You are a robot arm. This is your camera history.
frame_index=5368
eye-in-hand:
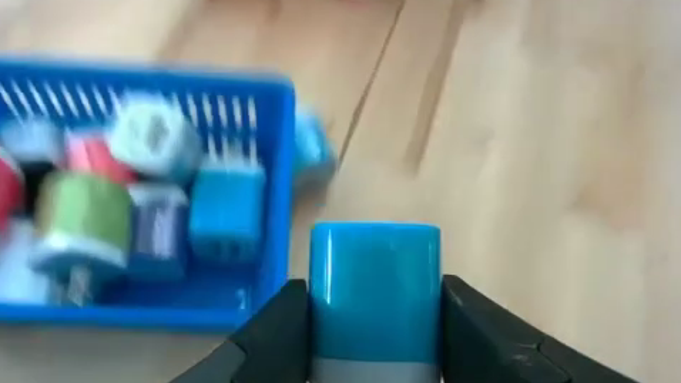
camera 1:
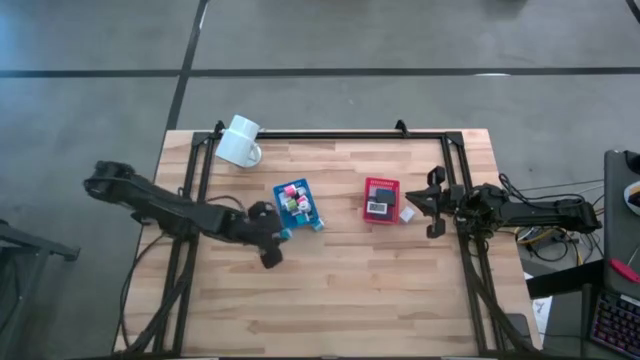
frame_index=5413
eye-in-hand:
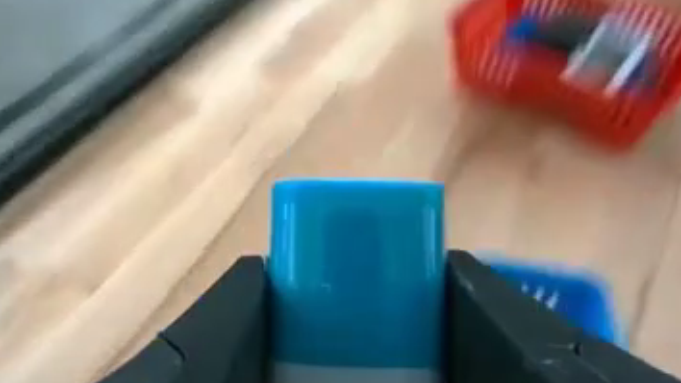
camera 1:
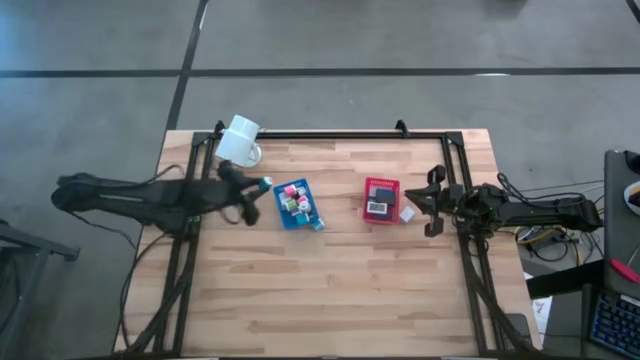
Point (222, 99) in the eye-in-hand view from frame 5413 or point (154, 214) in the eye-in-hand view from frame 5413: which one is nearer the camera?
In the comparison between point (222, 99) in the eye-in-hand view from frame 5413 and point (154, 214) in the eye-in-hand view from frame 5413, the closer to the camera is point (154, 214) in the eye-in-hand view from frame 5413.
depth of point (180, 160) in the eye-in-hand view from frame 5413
From where the picture was taken, point (180, 160) in the eye-in-hand view from frame 5413 is about 16.3 in away.
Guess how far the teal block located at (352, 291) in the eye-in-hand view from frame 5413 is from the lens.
The z-distance from the camera to the teal block located at (352, 291) in the eye-in-hand view from frame 5413 is 3.6 in.
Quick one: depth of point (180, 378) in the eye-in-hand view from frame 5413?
Point (180, 378) in the eye-in-hand view from frame 5413 is at a depth of 2.5 in.
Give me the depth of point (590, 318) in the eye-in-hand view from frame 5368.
Point (590, 318) in the eye-in-hand view from frame 5368 appears at a camera distance of 9.2 in.
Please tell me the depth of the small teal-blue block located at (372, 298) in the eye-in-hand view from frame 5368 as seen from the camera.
The depth at the small teal-blue block located at (372, 298) in the eye-in-hand view from frame 5368 is 3.5 in.
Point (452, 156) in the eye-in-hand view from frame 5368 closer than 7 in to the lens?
Nope
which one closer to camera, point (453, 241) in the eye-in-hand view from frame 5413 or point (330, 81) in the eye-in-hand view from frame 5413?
Of the two, point (453, 241) in the eye-in-hand view from frame 5413 and point (330, 81) in the eye-in-hand view from frame 5413, the one nearest the camera is point (453, 241) in the eye-in-hand view from frame 5413.
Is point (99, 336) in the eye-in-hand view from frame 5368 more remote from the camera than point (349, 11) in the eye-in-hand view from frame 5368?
Nope
